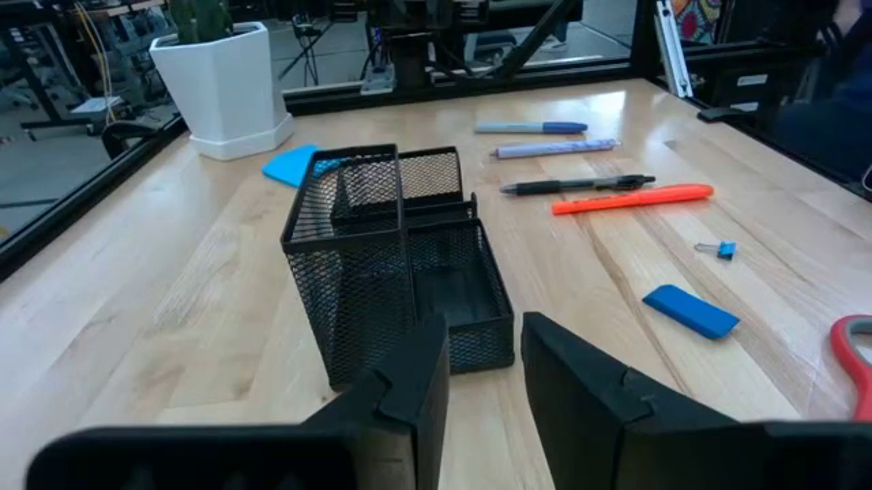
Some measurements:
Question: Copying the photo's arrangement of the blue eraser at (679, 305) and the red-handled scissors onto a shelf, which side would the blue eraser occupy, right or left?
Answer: Left

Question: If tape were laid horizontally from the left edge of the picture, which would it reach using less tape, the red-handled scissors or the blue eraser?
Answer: The blue eraser

